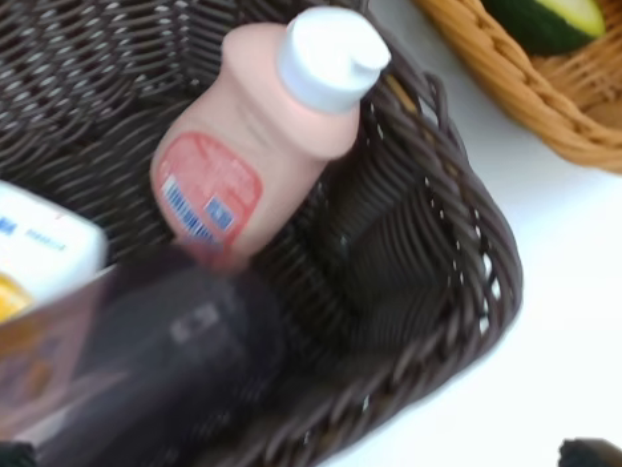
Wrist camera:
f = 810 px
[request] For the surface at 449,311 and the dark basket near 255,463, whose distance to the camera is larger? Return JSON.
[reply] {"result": "surface at 449,311"}
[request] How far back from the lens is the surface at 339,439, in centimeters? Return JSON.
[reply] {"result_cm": 21.3}
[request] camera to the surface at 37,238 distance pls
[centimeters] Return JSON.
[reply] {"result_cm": 27.6}
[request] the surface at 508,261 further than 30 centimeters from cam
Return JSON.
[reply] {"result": false}
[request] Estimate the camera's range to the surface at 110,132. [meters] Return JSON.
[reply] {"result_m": 0.324}
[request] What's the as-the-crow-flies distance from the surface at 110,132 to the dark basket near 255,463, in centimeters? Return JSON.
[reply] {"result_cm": 16.6}
